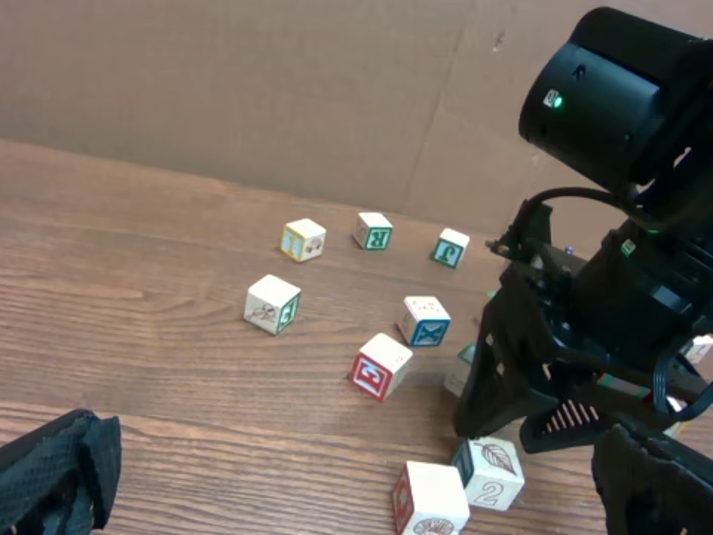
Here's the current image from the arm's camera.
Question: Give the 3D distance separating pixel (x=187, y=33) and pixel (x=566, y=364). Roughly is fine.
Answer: The distance from pixel (x=187, y=33) to pixel (x=566, y=364) is 51 cm.

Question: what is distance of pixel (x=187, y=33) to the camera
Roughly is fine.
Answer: The range from the camera to pixel (x=187, y=33) is 52 cm.

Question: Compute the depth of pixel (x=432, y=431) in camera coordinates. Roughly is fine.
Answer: The depth of pixel (x=432, y=431) is 33 cm.

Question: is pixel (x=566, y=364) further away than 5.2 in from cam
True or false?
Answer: True.

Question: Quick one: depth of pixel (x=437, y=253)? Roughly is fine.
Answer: The depth of pixel (x=437, y=253) is 54 cm.

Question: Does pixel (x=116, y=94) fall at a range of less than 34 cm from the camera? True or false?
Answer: False.

